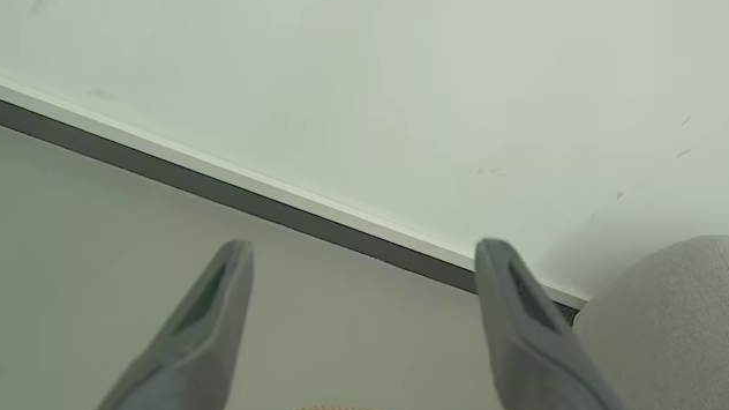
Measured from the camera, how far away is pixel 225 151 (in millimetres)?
739

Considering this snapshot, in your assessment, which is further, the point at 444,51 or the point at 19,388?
the point at 444,51

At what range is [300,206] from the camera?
2.530ft

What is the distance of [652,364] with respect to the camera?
0.605 metres

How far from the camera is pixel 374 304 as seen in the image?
783mm

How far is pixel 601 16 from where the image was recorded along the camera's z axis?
24.95 inches

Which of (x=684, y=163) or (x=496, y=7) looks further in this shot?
(x=684, y=163)

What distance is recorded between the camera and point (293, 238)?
80.4 cm

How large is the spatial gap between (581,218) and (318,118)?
400 mm

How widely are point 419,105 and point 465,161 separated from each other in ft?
0.337

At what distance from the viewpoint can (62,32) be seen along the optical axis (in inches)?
25.56

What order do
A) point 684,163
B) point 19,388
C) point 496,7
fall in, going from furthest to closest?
point 684,163 > point 496,7 > point 19,388

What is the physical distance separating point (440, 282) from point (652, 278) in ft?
1.025

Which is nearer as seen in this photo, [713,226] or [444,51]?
[444,51]

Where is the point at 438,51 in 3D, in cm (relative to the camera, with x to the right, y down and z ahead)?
(8.8, -17.9, 66.0)

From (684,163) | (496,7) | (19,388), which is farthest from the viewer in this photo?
(684,163)

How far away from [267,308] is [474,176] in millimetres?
326

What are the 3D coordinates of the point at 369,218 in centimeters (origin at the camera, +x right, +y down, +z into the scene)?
(0.9, 1.9, 79.4)

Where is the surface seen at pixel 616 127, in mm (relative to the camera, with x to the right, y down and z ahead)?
(323, -99, 714)

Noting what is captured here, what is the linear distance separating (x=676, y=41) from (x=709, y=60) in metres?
0.054

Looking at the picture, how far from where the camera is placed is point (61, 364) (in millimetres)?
535

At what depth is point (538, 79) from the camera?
2.222 ft

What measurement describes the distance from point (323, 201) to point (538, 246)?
12.81 inches
